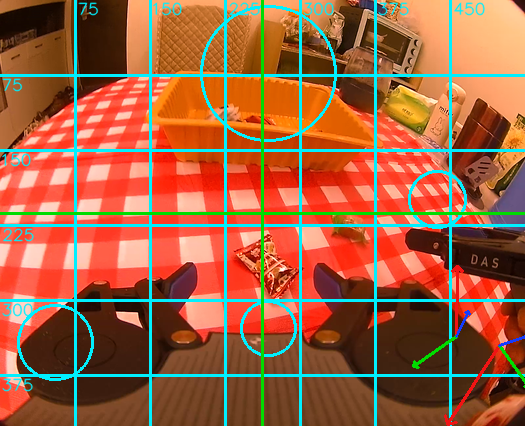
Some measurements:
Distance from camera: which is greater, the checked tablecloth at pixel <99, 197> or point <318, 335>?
the checked tablecloth at pixel <99, 197>

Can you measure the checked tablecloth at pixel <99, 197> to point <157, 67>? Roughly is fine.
~100 cm

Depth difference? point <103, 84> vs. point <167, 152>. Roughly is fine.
~204 cm

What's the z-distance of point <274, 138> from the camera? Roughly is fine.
~25 cm

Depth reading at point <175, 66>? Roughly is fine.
~96 cm

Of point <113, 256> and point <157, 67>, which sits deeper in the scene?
point <157, 67>

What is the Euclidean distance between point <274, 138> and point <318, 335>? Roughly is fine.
~22 cm

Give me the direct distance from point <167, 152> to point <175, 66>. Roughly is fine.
~94 cm

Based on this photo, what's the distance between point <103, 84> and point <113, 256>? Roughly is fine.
~319 cm

